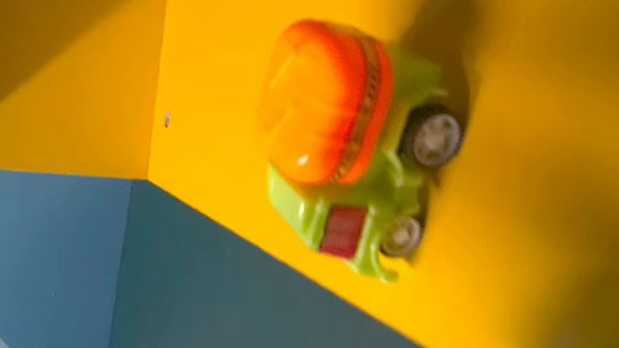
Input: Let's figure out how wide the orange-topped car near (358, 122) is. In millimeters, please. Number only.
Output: 38
